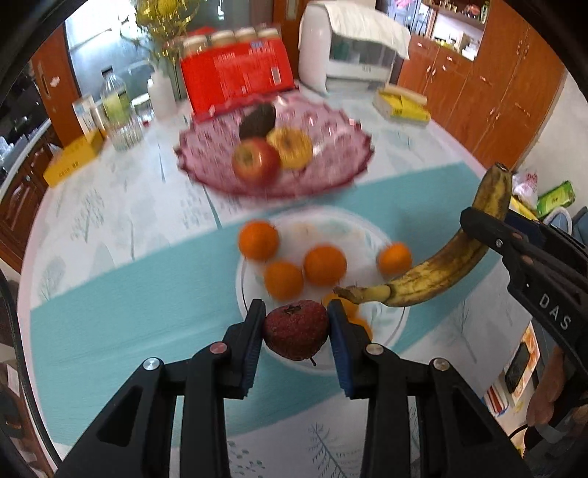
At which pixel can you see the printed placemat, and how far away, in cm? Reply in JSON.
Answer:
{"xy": [178, 294], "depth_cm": 22.6}

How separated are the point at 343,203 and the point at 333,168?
0.052 meters

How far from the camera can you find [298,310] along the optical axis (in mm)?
104

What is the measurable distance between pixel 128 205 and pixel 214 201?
0.153 meters

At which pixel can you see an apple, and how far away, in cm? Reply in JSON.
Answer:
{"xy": [255, 162], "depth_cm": 25.8}

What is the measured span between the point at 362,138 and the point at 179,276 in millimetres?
305

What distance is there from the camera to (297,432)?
16.3 cm

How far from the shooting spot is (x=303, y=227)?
28.1 cm

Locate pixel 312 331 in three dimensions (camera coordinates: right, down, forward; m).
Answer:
(0.009, 0.037, 0.098)

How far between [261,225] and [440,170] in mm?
404

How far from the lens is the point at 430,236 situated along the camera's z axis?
0.949ft

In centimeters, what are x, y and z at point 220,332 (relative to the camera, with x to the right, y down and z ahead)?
(-7.3, 8.4, 21.0)

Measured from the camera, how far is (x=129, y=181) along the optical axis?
1.028ft

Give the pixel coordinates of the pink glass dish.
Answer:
[342,147]

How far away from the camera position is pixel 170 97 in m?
0.404

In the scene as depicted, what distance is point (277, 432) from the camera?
0.162 meters

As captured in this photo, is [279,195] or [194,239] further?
[194,239]

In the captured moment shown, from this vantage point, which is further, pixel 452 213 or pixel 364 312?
pixel 452 213

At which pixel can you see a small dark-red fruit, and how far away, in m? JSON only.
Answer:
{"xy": [296, 335], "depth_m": 0.096}

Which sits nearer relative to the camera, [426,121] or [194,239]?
[194,239]

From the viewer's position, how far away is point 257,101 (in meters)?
0.344
